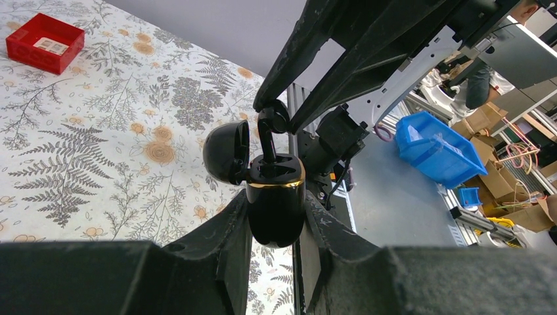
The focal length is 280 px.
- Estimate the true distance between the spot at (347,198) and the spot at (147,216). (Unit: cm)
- Roughly 39 centimetres.
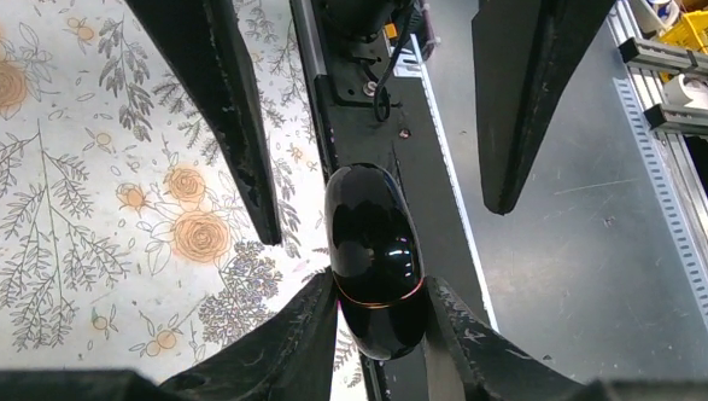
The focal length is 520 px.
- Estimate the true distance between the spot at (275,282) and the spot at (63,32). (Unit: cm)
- Roughly 24 centimetres.
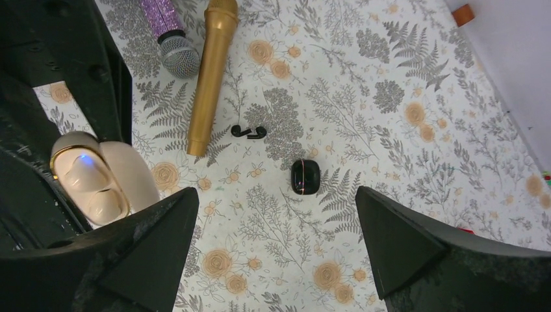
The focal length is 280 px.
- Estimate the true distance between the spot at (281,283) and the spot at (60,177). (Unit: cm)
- Roughly 36 centimetres.
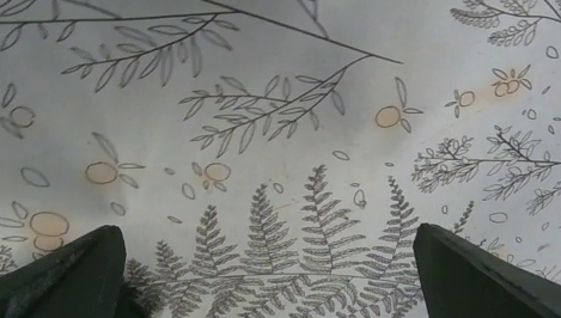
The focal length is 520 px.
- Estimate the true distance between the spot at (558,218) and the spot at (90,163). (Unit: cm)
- Roughly 20 centimetres.
